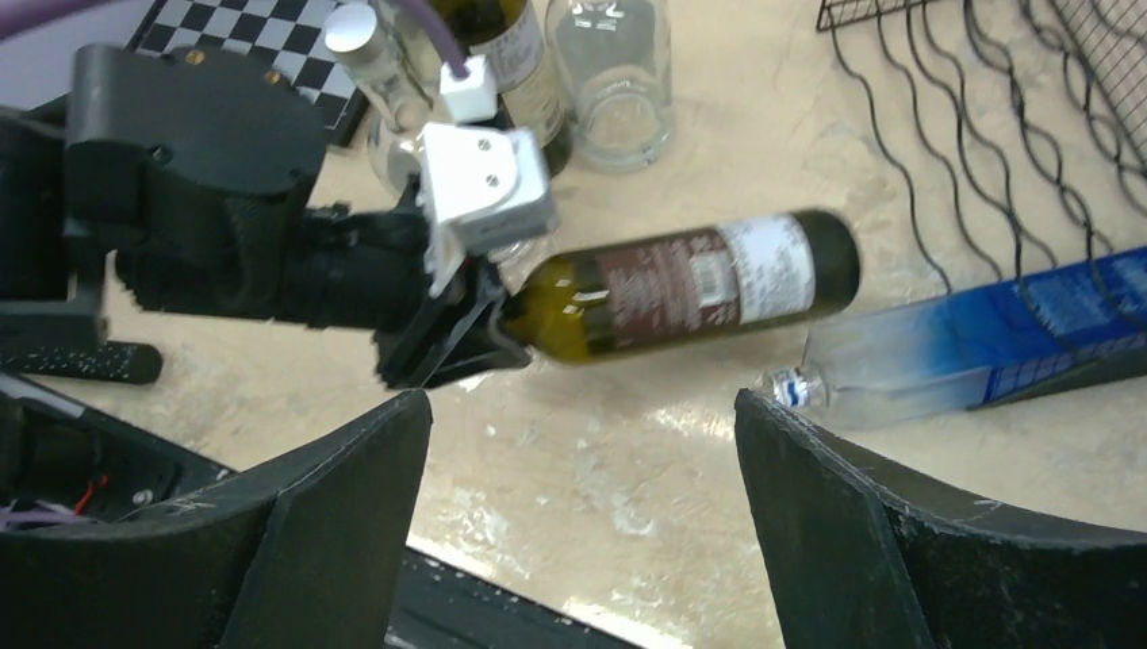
Prompt: I'm curious how wide the label located at x=727, y=276 is.
Response: 5.9cm

Prompt: Give me the range from the camera to the label located at x=727, y=276.
Response: 34.4cm

Prompt: Need the label located at x=727, y=276's length.
Response: 12.5cm

Prompt: How far is the blue bottle located at x=942, y=354 from me, looking through this camera?
Response: 37.8cm

Prompt: dist the blue bottle located at x=942, y=354 to the label located at x=727, y=276?
Response: 15.9cm

